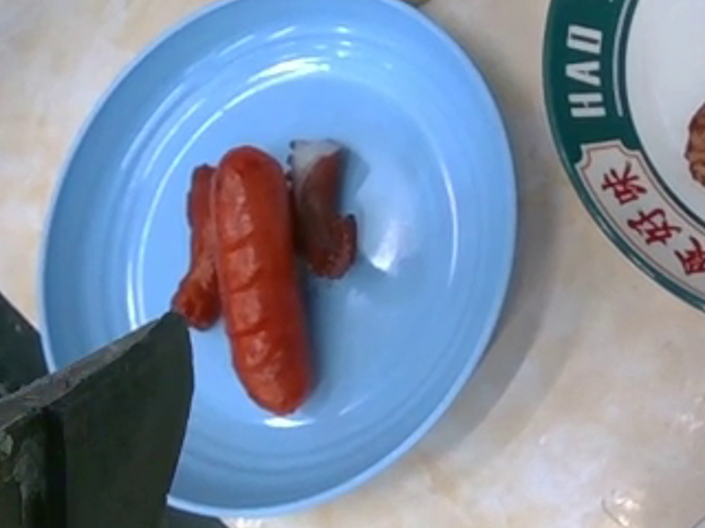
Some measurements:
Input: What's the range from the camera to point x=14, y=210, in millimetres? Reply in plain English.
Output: From the lens, point x=14, y=210 is about 452 mm away.
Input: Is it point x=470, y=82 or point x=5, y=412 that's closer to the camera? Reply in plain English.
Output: Between point x=470, y=82 and point x=5, y=412, the one closer to the camera is point x=5, y=412.
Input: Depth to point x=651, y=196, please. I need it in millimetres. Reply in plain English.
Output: By my estimate, point x=651, y=196 is 301 mm from the camera.
